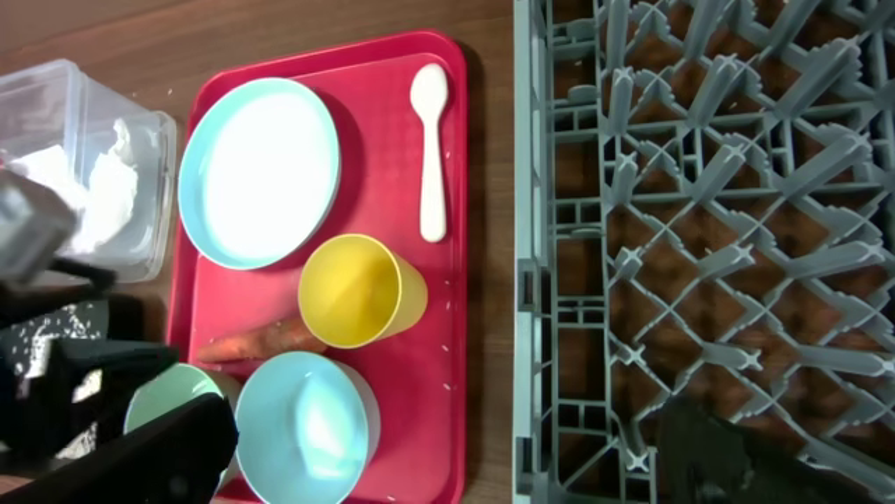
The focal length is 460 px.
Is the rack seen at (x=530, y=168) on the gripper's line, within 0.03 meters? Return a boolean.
False
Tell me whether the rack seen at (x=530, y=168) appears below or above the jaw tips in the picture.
Above.
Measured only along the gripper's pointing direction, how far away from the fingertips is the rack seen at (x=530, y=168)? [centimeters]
18.2 centimeters.
